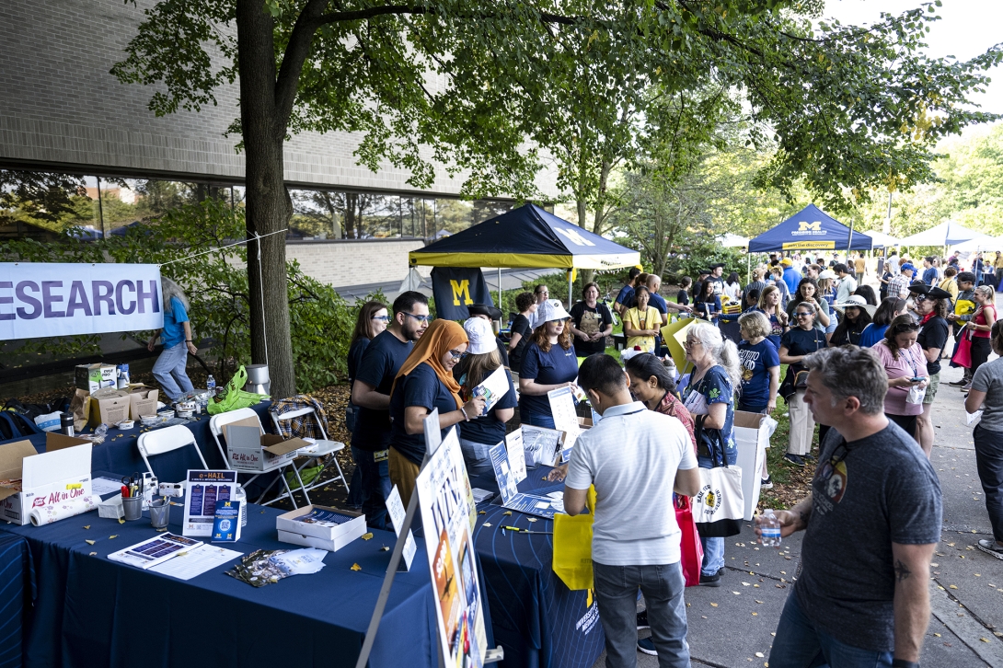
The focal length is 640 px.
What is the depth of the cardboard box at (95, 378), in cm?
559.0
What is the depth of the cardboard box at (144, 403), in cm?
548.2
